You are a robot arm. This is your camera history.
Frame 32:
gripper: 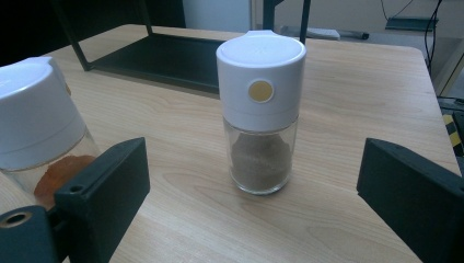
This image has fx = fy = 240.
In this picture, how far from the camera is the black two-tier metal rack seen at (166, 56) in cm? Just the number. 49.4
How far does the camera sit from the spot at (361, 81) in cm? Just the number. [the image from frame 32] 37.6
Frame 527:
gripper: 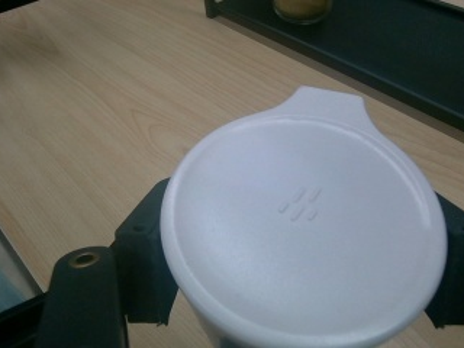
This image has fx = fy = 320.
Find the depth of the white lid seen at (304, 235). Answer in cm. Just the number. 7.4
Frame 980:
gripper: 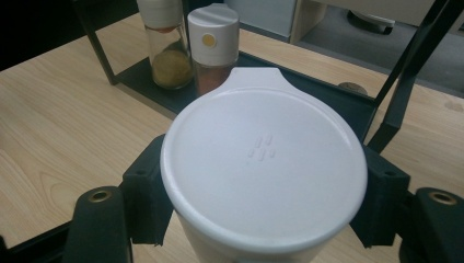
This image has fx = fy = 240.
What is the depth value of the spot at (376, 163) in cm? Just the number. 7.5
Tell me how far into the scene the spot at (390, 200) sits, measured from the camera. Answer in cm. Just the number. 6.9
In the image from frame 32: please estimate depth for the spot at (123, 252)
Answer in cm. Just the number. 18.6
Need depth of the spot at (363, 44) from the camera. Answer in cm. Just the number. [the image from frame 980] 177.2
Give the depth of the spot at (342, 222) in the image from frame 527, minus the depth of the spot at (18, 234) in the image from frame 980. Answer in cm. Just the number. -18.0
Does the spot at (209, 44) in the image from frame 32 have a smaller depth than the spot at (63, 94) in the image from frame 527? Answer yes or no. No
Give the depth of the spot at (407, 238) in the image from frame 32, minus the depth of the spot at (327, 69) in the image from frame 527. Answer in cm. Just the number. -27.3
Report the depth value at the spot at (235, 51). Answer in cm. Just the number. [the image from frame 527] 38.2
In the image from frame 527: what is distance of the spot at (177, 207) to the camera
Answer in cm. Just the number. 7.9
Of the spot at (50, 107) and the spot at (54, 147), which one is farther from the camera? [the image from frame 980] spot at (50, 107)
